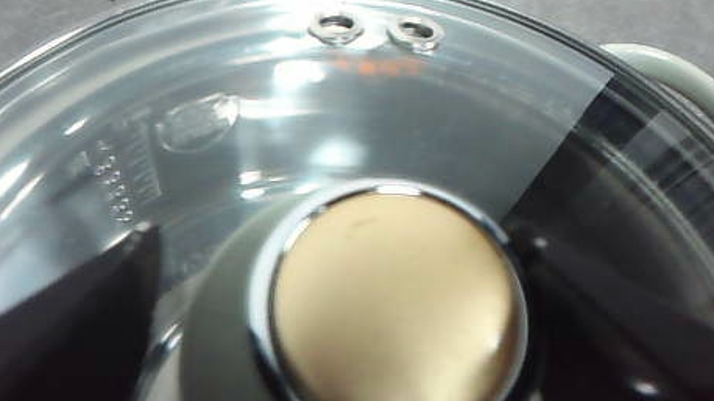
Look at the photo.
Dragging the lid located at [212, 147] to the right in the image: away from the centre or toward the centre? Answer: Toward the centre
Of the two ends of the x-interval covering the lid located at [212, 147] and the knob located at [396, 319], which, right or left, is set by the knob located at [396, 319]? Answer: Right
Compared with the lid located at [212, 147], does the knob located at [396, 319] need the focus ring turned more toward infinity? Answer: No
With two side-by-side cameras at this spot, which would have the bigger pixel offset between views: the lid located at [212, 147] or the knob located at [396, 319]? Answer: The knob
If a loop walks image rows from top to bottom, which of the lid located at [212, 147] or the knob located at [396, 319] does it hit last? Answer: The knob
